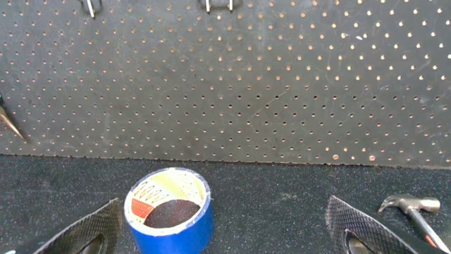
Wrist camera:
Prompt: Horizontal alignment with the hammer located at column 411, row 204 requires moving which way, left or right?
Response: Right

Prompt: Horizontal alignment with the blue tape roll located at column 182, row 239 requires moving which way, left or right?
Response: Left

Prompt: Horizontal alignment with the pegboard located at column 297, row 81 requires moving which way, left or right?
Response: Right

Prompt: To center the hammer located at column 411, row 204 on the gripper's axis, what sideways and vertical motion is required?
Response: 212 mm right; 127 mm down

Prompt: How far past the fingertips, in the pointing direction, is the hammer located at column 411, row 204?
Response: 122 mm

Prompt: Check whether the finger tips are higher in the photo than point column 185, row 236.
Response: Yes

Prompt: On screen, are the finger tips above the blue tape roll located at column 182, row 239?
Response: Yes

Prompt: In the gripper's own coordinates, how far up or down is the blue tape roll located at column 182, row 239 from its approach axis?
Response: 118 mm down

